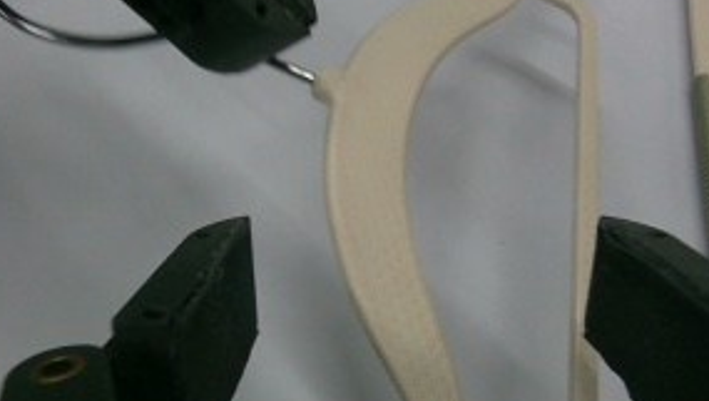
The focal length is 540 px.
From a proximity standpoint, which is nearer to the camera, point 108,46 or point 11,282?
point 11,282

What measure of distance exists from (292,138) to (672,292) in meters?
0.132

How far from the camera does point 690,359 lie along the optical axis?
0.226 ft

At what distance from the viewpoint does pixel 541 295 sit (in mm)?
144

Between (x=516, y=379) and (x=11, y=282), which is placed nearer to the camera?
(x=516, y=379)

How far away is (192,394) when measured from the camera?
66 mm

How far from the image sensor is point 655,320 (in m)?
0.076

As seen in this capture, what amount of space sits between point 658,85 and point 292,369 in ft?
0.509

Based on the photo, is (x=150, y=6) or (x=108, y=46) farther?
(x=108, y=46)

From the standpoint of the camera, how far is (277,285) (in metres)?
0.151

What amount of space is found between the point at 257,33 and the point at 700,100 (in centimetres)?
15.3

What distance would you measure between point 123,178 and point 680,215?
0.172m

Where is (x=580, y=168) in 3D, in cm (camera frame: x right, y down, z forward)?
(7.0, -1.0, 16.5)

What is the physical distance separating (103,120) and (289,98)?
0.214 feet

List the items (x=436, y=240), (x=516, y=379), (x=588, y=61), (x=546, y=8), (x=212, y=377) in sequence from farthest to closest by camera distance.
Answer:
(x=546, y=8) → (x=588, y=61) → (x=436, y=240) → (x=516, y=379) → (x=212, y=377)

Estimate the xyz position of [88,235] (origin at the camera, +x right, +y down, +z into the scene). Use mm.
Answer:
(-80, 11, 165)

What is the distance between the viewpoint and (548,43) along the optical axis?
0.201 m

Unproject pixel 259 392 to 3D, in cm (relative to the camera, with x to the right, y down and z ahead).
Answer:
(-2.4, 4.8, 13.5)

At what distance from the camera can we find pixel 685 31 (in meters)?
0.200

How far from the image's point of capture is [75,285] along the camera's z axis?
0.156 m

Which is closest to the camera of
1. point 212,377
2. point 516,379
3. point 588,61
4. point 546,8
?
point 212,377

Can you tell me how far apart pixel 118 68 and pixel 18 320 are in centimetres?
10.0

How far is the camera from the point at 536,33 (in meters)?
0.204
